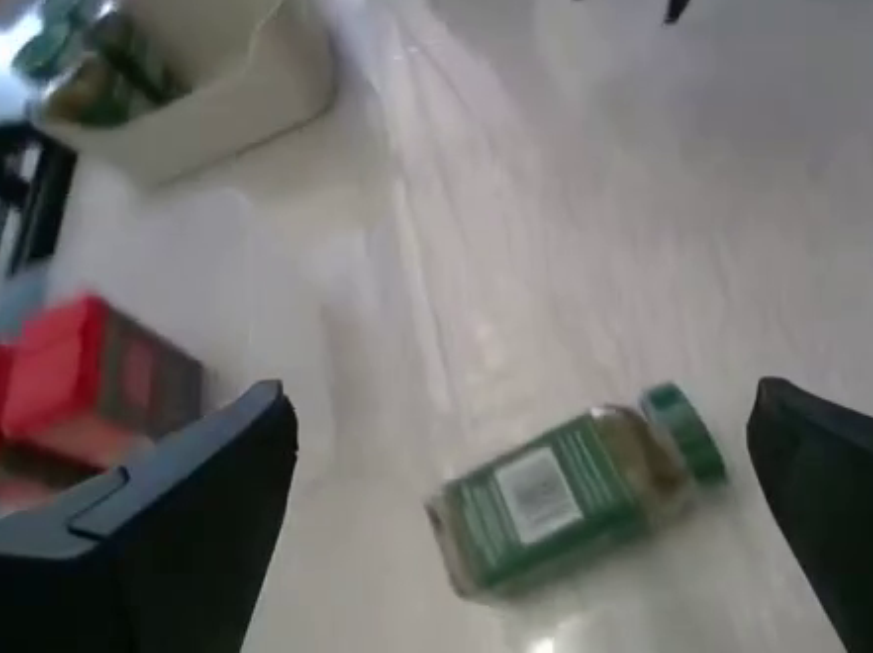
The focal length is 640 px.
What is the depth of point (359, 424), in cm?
32.0
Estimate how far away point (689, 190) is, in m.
0.319
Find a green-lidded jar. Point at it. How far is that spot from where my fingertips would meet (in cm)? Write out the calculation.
Where the fingertips would meet: pixel (522, 415), depth ~ 11.0 cm
Green-lidded jar: pixel (582, 491), depth ~ 22.6 cm
Forward = object depth - fingertip depth = 22.6 - 11.0 = 11.6 cm
Right of the fingertips ~ 3.2 cm
Down from the fingertips ~ 4.7 cm
Total distance = sqrt(forward**2 + right**2 + down**2) = sqrt(11.6**2 + 3.2**2 + 4.7**2) = 12.9 cm
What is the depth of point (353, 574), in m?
0.285
